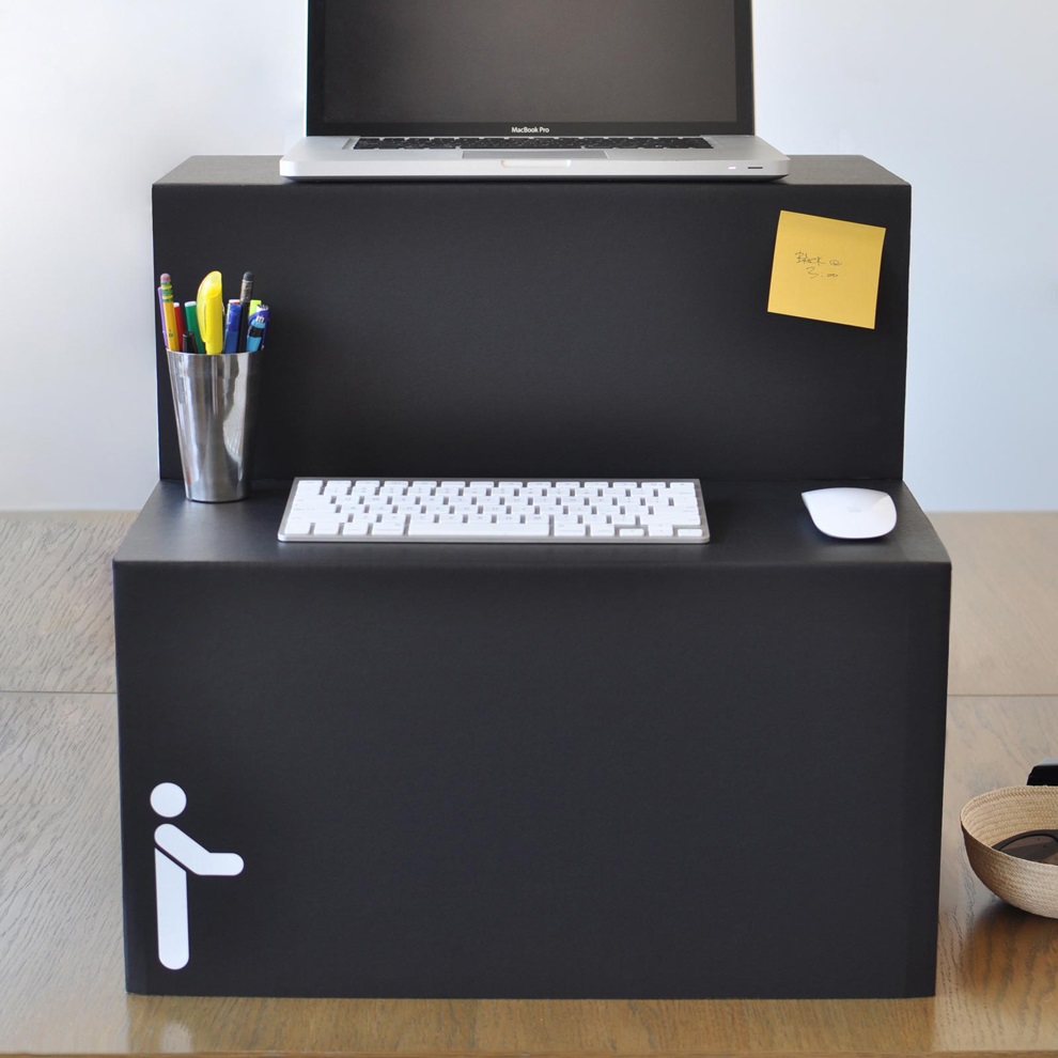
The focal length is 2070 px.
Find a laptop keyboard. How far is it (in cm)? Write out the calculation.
Pixel: (532, 142)
Edge pixels: (353, 145), (709, 142)
Span in the image = sqrt((709 - 353)^2 + (145 - 142)^2) = 356 px
True span: about 26.3 cm
Distance = focal length * true span / span in the image = 2070 * 26.3 / 356 = 152.9 cm
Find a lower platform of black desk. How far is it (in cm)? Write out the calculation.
Pixel: (538, 758)
Edge pixels: (121, 745), (942, 771)
Span in the image = sqrt((942 - 121)^2 + (771 - 745)^2) = 821 px
True span: about 54.1 cm
Distance = focal length * true span / span in the image = 2070 * 54.1 / 821 = 136.4 cm
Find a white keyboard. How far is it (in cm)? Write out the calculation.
Pixel: (494, 510)
Edge pixels: (285, 510), (702, 513)
Span in the image = sqrt((702 - 285)^2 + (513 - 510)^2) = 417 px
True span: about 28.0 cm
Distance = focal length * true span / span in the image = 2070 * 28.0 / 417 = 139.0 cm
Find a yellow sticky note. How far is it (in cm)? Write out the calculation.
Pixel: (826, 269)
Edge pixels: (775, 238), (877, 300)
Span in the image = sqrt((877 - 775)^2 + (300 - 238)^2) = 119 px
True span: about 8.6 cm
Distance = focal length * true span / span in the image = 2070 * 8.6 / 119 = 149.6 cm
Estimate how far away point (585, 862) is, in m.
1.386
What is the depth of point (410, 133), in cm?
155.6
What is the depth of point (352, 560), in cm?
133.7
